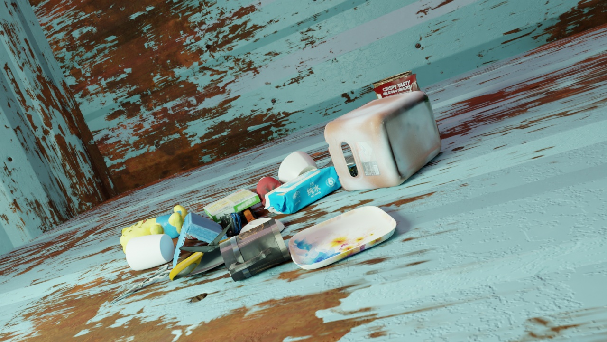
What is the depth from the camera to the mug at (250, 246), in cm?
76.5
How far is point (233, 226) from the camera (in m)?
1.047
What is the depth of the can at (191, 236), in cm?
115.8
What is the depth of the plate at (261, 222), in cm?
98.4
